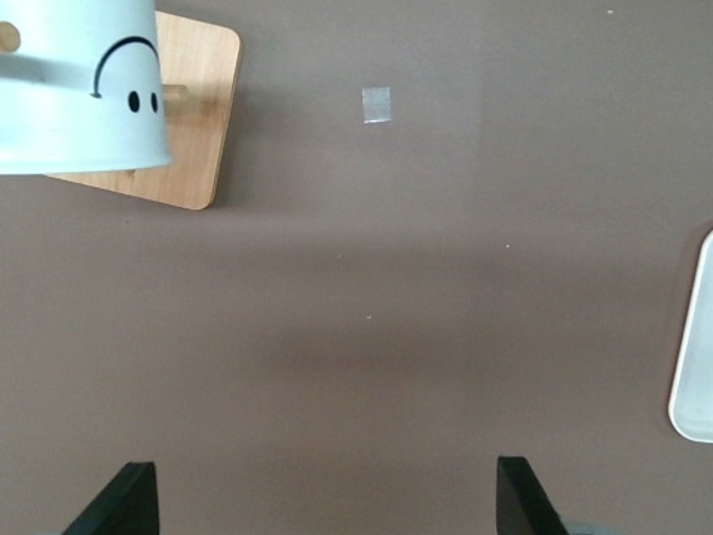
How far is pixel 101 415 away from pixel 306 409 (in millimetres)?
200

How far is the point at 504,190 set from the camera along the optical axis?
1.698 feet

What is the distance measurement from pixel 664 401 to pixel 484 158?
0.30m

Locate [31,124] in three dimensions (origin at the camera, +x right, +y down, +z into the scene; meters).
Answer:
(-0.130, -0.058, 0.231)

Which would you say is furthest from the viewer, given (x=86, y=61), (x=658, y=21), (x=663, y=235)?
(x=663, y=235)

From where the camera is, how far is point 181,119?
0.50m

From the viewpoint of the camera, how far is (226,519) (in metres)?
0.58

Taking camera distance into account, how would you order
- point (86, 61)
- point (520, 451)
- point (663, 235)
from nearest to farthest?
point (86, 61), point (663, 235), point (520, 451)

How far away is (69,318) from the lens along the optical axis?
548 mm

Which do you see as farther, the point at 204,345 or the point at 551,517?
the point at 204,345

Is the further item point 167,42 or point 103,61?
point 167,42

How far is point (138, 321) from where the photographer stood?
547mm

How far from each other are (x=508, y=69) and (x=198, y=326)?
1.204 feet

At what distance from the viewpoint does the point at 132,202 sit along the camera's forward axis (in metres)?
0.53

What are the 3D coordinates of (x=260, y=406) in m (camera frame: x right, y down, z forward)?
(-0.092, 0.134, 0.560)

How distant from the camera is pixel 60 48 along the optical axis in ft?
0.74

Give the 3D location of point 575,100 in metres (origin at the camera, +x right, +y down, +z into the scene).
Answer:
(0.194, -0.148, 0.501)

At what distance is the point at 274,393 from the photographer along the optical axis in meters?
0.56

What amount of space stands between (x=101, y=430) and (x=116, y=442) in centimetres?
1.9

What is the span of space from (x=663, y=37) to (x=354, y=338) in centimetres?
38.4

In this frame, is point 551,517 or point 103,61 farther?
point 103,61

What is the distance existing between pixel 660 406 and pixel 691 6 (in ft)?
1.21

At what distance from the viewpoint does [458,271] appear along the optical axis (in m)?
0.53
